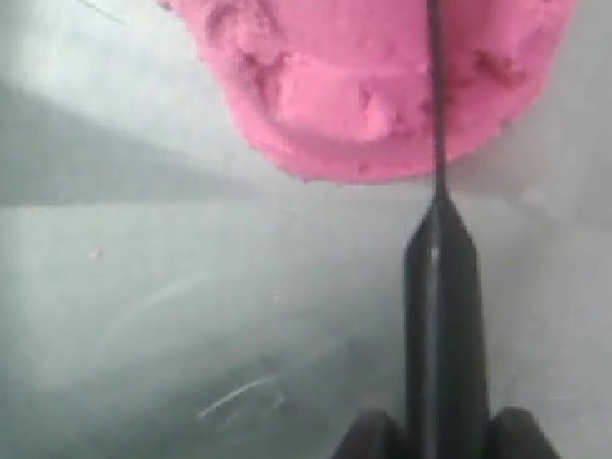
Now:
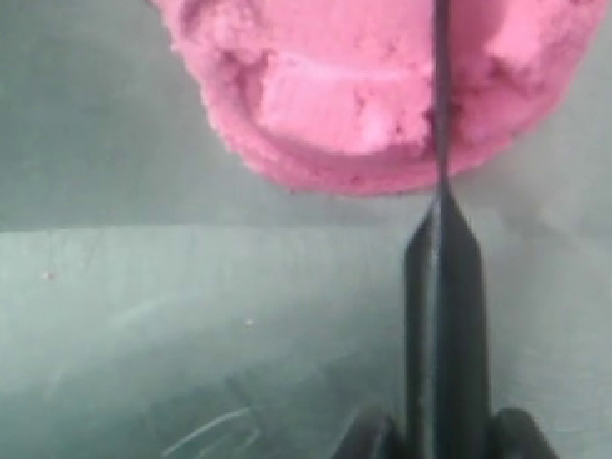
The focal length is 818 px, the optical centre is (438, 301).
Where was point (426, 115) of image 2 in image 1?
[423, 107]
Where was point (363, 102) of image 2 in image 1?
[368, 96]
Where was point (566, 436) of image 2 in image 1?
[556, 405]
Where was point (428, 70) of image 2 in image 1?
[424, 68]
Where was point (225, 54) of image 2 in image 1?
[246, 57]
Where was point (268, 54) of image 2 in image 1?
[284, 55]
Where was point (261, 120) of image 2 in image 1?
[279, 115]
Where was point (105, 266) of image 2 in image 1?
[146, 247]
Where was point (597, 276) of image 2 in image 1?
[585, 261]
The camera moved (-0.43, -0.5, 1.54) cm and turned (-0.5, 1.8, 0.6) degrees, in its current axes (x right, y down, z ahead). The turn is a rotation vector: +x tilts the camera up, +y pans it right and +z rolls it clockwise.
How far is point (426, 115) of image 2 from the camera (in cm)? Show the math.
Same point in image 1: (423, 107)
Lens distortion: small
Without the rotation = (423, 107) rotated by (0.5, -1.8, -0.6) degrees = (395, 100)
Parallax in x = 395 - 426 = -31 px
Pixels from centre = 395 - 438 = -43 px
Depth = (focal length * move right - pixels from centre * move ahead) / parallax = (818 * (-0.43) - (-43) * 1.54) / (-31) = (-351.74 - (-66.22)) / (-31) = -285.52 / (-31) = 9.2 cm
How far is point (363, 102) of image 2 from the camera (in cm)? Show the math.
Same point in image 1: (368, 96)
Lens distortion: small
Without the rotation = (368, 96) rotated by (0.5, -1.8, -0.6) degrees = (340, 89)
Parallax in x = 340 - 363 = -23 px
Pixels from centre = 340 - 438 = -98 px
Depth = (focal length * move right - pixels from centre * move ahead) / parallax = (818 * (-0.43) - (-98) * 1.54) / (-23) = (-351.74 - (-150.92)) / (-23) = -200.82 / (-23) = 8.7 cm
